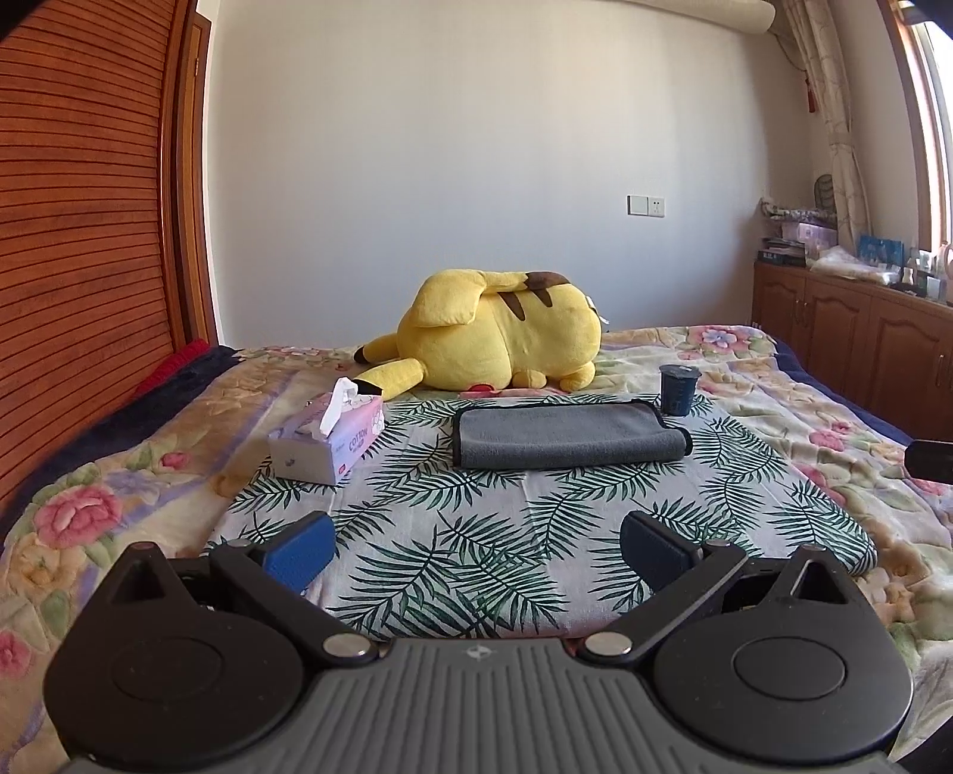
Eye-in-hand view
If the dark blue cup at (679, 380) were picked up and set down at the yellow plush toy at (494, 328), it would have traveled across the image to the left.
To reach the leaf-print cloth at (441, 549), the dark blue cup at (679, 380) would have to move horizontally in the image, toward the left.
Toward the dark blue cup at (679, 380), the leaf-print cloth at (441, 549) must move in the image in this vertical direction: up.
